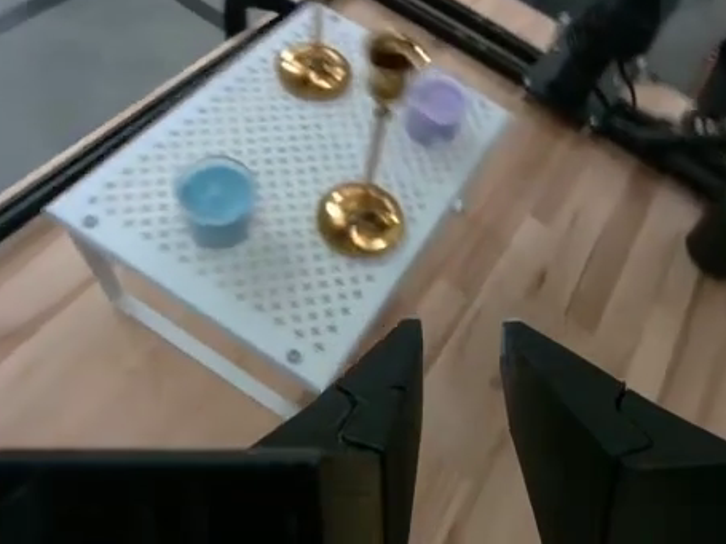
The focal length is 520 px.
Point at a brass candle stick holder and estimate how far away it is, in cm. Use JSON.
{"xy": [358, 208], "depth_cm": 39.7}
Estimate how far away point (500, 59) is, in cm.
75.5
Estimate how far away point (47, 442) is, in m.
0.42
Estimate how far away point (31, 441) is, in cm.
41.6
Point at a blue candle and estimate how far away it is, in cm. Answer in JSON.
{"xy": [216, 179], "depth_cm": 35.1}
